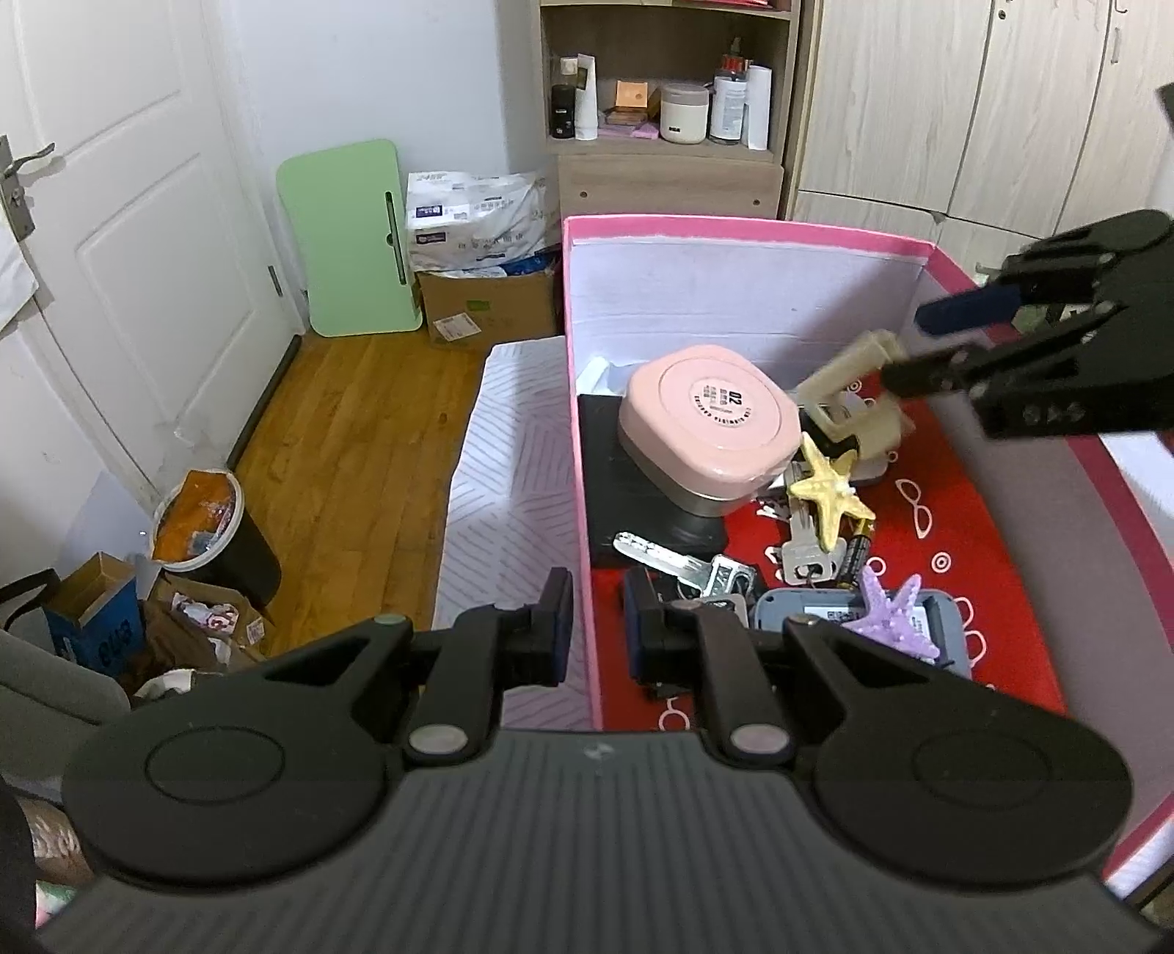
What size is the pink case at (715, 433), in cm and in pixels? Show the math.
Physical span ≈ 7.3 cm
Edges: (646, 364), (766, 484)
Apparent span = √((766 − 646)² + (484 − 364)²) = 170 px
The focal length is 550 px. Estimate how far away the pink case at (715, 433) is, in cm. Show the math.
Depth = focal length × physical span ÷ apparent span = 550 × 7.3 ÷ 170 = 23.6 cm
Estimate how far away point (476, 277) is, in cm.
130.1
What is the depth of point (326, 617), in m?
0.975
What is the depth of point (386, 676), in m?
0.075
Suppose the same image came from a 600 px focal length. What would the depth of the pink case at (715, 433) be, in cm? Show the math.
Depth = focal length × physical span ÷ apparent span = 600 × 7.3 ÷ 170 = 25.8 cm
